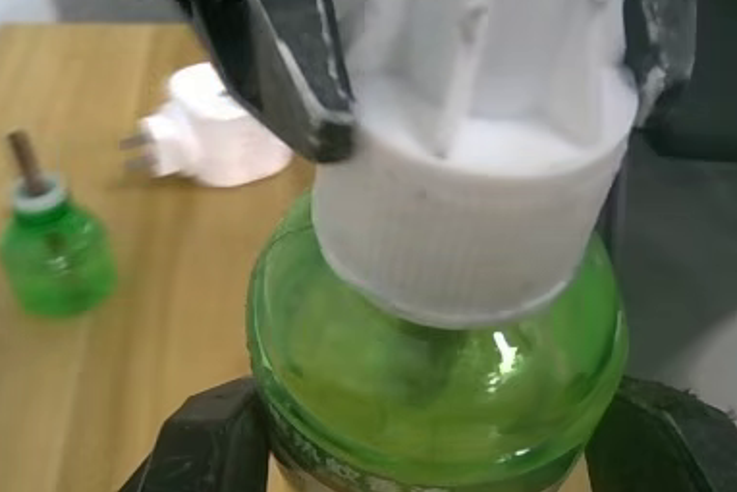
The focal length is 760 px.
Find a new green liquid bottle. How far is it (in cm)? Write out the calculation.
Location: (427, 438)
Edges: (251, 357), (603, 409)
Span in the image = sqrt((603 - 251)**2 + (409 - 357)**2) = 356 px
True span ~ 3.7 cm
Depth = focal length * true span / span in the image = 760 * 3.7 / 356 = 7.9 cm
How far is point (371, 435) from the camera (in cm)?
7.4
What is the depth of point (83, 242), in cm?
28.9
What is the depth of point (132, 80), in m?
0.43
